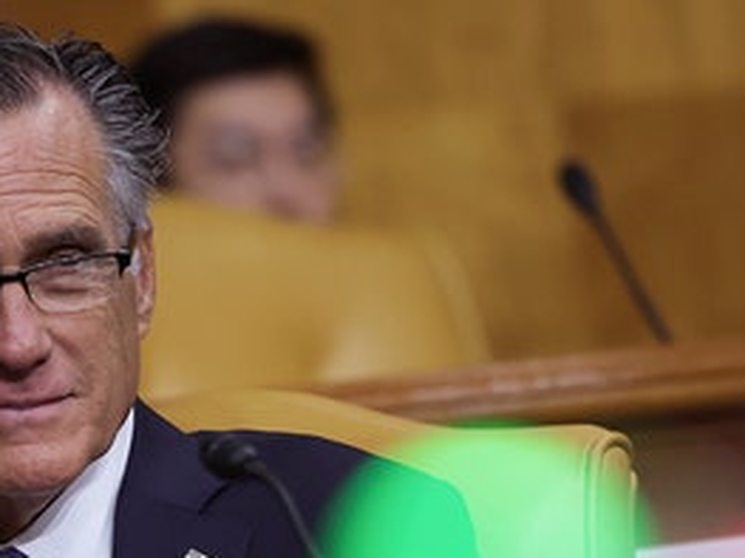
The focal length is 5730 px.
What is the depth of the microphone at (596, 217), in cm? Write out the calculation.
Edge pixels: (566, 158), (660, 343)
Physical size across the line of sight ~ 26.1 cm
Size in the image = sqrt((660 - 566)**2 + (343 - 158)**2) = 208 px
Distance from the camera = focal length * physical size / size in the image = 5730 * 26.1 / 208 = 719.0 cm
